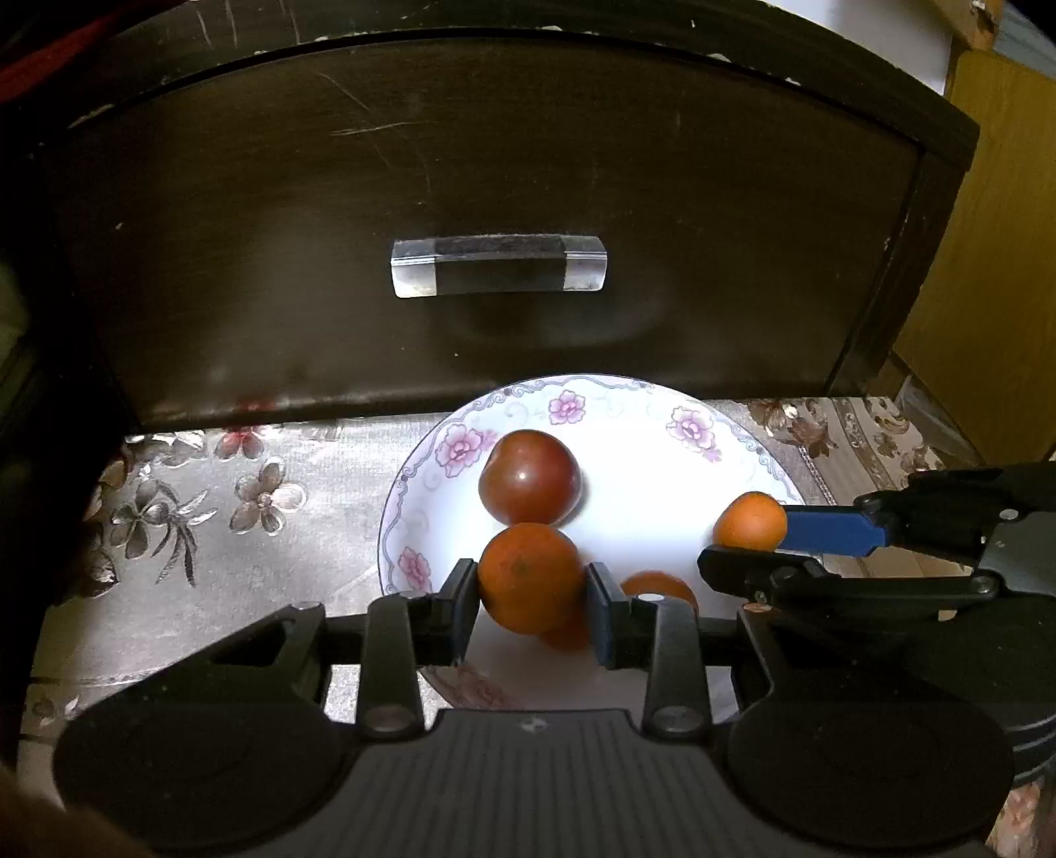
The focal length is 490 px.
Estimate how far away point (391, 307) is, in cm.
21.3
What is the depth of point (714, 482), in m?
0.227
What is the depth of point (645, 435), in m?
0.242
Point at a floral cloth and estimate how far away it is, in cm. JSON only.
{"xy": [218, 502], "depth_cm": 21.4}
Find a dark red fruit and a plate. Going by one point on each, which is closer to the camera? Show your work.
Dark red fruit: pixel (530, 476), depth: about 19.2 cm
Plate: pixel (693, 423), depth: about 23.5 cm
Compare the depths: 19.2 < 23.5
Answer: dark red fruit
